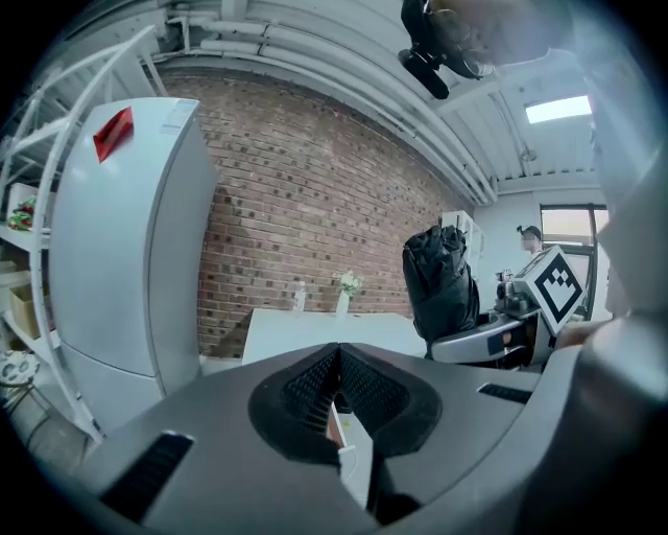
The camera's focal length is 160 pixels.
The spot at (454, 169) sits 1.588 metres from the camera.
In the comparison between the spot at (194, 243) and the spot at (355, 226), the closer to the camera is the spot at (194, 243).
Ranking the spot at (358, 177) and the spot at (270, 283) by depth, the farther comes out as the spot at (358, 177).
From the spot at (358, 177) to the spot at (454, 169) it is 1.526 metres.
